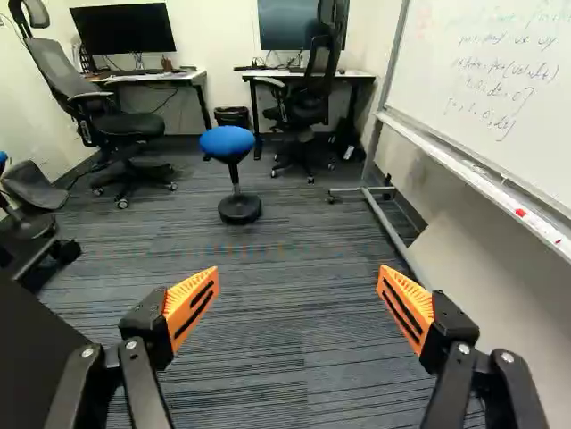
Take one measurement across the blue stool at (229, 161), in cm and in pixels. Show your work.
Physical size ~ 60.8 cm
Endpoints: (226, 126), (235, 223)
Apparent size = sqrt((235 - 226)**2 + (223 - 126)**2) = 97 px
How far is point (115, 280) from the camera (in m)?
1.15
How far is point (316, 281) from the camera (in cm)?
116.9
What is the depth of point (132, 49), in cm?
191.4
